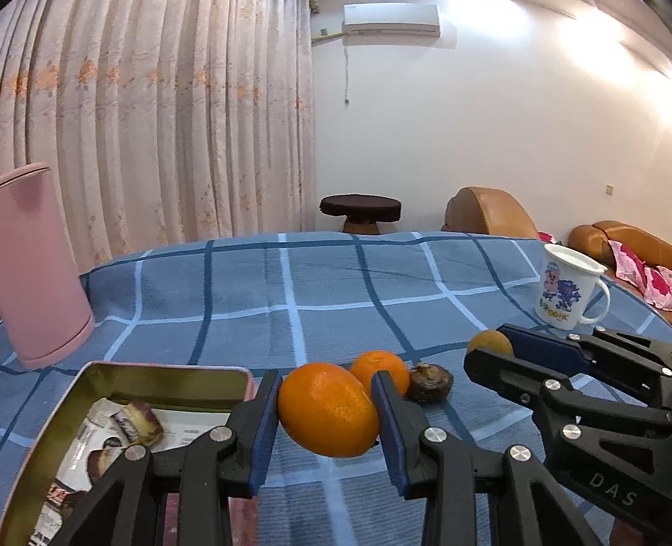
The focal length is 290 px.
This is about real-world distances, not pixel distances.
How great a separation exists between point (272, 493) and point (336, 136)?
8.726ft

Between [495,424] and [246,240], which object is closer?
[495,424]

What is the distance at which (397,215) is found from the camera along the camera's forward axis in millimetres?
2121

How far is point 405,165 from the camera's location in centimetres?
240.7

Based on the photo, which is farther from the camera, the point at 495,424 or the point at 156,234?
the point at 156,234

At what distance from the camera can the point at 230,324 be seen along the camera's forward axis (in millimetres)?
309

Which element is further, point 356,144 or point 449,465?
point 356,144

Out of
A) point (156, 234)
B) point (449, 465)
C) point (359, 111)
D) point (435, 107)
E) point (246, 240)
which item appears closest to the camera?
point (449, 465)

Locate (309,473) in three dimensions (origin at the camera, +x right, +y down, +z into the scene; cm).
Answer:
(-1.6, 12.5, 15.2)

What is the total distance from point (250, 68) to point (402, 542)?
1.985 meters

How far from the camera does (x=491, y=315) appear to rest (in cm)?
33.4

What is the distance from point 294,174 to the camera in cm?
221.4

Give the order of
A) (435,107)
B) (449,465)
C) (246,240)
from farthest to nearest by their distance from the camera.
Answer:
(435,107), (246,240), (449,465)

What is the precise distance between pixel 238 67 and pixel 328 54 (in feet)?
3.977

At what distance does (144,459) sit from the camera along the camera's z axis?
0.054 metres

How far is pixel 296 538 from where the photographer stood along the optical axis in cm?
10.9

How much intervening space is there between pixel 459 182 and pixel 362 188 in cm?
86.3

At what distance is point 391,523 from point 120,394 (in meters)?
0.231

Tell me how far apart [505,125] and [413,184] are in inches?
41.26

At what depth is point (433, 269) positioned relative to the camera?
412mm

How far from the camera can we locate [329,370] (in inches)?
4.05

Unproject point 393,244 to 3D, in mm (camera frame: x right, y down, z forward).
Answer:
(85, -42, 427)

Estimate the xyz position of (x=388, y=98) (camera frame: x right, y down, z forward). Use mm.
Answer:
(460, -1529, 2203)
